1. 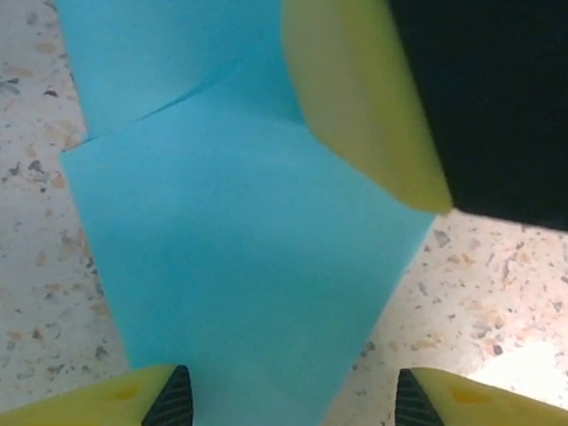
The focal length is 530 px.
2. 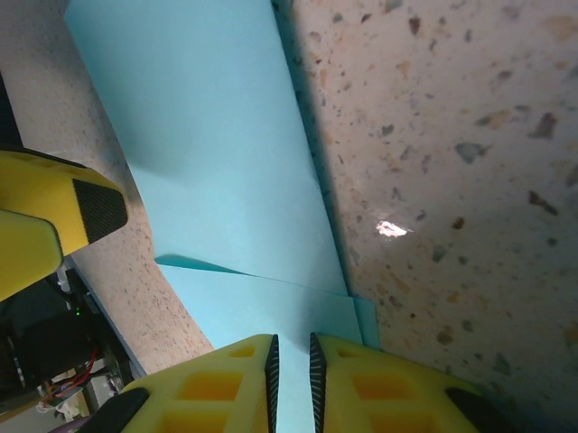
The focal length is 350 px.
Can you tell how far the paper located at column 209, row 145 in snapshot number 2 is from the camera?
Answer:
0.10 meters
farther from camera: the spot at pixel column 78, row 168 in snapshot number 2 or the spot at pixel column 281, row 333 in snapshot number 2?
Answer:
the spot at pixel column 78, row 168 in snapshot number 2
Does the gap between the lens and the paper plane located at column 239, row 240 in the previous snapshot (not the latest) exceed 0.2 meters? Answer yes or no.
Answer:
no
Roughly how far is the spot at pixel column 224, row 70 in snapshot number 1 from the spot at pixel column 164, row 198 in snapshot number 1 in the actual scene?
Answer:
0.03 meters
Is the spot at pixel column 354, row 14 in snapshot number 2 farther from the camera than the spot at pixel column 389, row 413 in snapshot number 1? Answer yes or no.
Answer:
no
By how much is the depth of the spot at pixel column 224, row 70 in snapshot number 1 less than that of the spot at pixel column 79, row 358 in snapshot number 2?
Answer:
0.27 meters
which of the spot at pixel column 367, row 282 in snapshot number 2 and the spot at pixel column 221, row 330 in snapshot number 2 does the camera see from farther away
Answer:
the spot at pixel column 221, row 330 in snapshot number 2
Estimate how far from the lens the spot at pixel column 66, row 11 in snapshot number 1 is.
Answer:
0.10 meters
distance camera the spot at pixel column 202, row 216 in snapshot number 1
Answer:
0.10 meters
